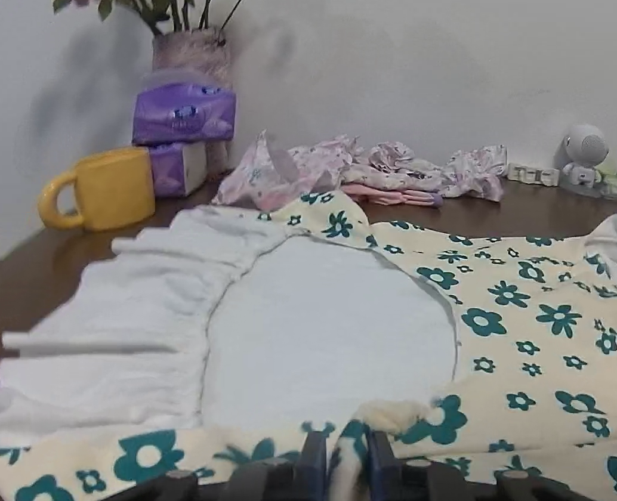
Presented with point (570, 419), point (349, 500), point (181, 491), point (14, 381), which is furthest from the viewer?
point (14, 381)

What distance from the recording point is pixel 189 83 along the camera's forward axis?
0.563 m

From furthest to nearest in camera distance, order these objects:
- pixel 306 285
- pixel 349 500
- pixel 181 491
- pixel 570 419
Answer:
pixel 306 285, pixel 570 419, pixel 349 500, pixel 181 491

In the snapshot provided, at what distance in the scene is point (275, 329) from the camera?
25.2 cm

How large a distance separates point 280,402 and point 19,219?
35.96 inches

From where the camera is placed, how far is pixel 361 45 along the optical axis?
0.709 meters

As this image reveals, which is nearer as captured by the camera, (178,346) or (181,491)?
(181,491)

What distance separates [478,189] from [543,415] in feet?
1.434

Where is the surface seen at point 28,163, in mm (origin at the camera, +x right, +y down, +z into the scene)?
(-589, -214, 794)

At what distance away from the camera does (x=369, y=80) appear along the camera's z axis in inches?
28.76

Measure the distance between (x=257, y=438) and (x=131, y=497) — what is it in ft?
0.305

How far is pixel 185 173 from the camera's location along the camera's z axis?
552 millimetres

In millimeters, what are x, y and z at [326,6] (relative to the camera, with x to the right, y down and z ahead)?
(21, -429, 688)

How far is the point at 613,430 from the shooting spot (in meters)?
0.156

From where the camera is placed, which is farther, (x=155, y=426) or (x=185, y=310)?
(x=185, y=310)

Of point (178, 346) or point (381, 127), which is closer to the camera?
point (178, 346)

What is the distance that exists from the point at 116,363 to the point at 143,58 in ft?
2.260

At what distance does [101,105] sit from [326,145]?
18.90 inches

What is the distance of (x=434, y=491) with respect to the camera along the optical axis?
0.080 meters

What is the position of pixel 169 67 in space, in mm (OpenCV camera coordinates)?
(-211, -286, 612)

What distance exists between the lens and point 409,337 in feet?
0.799

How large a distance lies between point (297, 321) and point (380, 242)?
4.74 inches

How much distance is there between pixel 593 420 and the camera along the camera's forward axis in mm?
161
